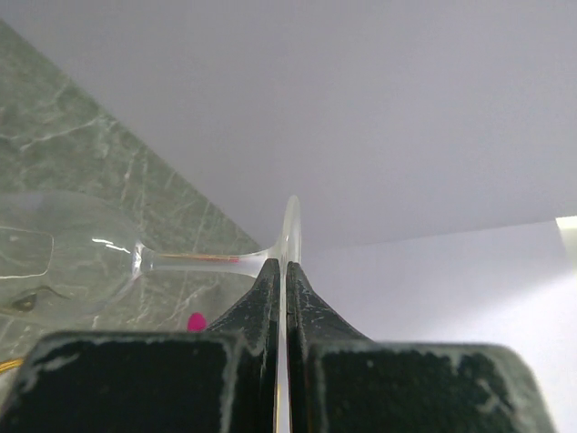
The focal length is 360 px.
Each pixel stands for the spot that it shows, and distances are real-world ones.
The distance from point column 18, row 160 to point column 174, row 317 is 0.398 meters.
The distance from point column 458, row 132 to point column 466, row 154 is 0.078 meters.
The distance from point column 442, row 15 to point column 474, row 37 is 0.065 meters.
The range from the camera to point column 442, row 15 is 0.470 meters.
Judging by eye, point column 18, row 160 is 0.468 meters from the camera.
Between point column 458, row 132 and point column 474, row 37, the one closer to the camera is point column 474, row 37.
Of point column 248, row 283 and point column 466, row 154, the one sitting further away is point column 248, row 283.
